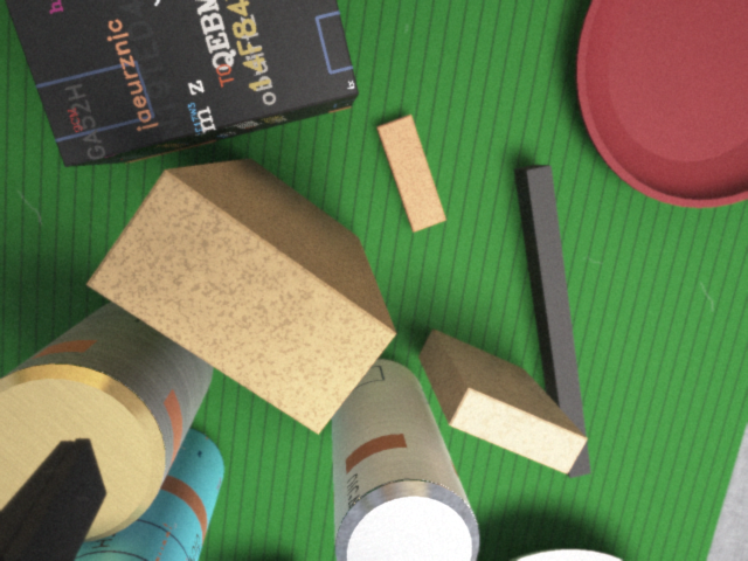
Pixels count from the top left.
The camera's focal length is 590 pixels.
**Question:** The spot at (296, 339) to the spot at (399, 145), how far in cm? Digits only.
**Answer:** 17.8

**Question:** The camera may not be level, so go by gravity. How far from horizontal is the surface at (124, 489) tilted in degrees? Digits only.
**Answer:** 0

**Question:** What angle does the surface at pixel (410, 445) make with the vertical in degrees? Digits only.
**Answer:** 0

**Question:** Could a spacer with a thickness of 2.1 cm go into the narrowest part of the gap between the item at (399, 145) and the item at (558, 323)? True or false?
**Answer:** true

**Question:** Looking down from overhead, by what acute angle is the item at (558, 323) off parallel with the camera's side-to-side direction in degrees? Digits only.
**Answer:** 79

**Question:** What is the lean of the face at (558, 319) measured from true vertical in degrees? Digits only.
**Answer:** 90

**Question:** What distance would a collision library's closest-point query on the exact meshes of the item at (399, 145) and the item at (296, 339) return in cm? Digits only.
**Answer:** 2.8

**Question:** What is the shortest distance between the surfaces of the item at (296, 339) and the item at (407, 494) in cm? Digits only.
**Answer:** 4.8

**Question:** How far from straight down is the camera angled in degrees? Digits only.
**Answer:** 13

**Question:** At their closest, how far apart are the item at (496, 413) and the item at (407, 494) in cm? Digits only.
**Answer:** 0.8

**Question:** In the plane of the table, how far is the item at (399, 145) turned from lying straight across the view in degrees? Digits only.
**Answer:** 70

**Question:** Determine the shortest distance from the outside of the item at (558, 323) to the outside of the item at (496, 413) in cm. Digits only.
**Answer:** 1.1

